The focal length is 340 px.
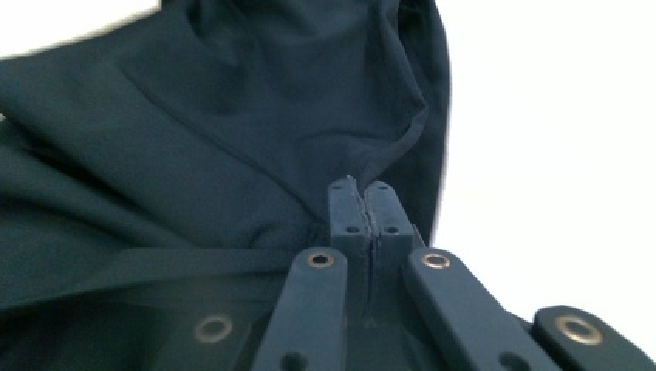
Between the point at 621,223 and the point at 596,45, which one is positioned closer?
the point at 621,223

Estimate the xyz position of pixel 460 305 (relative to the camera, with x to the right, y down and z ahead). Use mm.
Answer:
(23, 21, 58)

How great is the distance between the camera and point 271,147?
19.4 centimetres

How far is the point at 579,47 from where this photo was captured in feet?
0.793

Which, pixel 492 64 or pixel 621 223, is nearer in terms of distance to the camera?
pixel 621 223

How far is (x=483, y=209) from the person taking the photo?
175 mm

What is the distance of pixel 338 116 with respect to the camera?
0.204 meters

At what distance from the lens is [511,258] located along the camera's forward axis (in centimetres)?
15.9

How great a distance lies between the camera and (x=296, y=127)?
201 mm

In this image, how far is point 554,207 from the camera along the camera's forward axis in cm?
17.2

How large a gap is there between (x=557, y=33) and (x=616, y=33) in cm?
4.0

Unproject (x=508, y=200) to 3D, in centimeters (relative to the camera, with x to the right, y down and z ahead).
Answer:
(9.5, 0.8, 17.7)

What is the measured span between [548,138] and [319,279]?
0.632 feet

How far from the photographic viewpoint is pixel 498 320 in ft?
0.177

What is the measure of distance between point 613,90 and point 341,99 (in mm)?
177

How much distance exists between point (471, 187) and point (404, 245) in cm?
11.7

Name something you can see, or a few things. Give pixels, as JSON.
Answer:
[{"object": "cloth", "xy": [194, 116]}]
